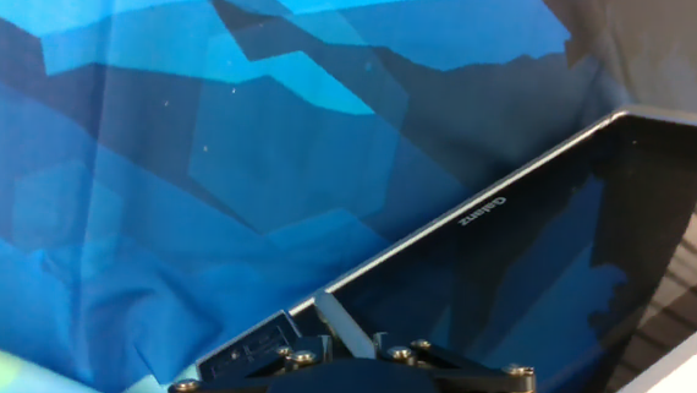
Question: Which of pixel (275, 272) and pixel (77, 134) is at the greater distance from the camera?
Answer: pixel (275, 272)

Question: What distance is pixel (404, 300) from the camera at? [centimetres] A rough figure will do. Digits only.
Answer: 40

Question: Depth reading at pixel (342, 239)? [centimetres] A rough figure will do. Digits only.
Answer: 48

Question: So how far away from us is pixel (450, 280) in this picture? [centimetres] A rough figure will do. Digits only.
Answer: 40

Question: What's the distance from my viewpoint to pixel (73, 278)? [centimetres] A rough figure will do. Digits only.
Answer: 40

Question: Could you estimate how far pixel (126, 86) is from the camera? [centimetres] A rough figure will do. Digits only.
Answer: 38

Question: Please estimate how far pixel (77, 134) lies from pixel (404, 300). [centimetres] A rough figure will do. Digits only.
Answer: 26

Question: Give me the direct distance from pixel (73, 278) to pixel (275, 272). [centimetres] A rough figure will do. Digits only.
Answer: 15

